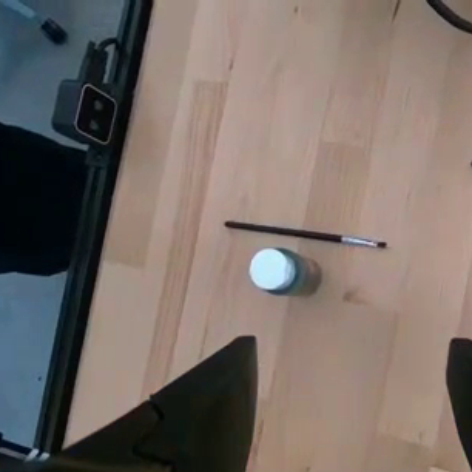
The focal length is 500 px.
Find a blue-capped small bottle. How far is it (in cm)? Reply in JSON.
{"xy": [284, 272], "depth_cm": 33.0}
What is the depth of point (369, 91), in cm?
42.5
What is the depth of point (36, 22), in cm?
143.7
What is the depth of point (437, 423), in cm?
39.7
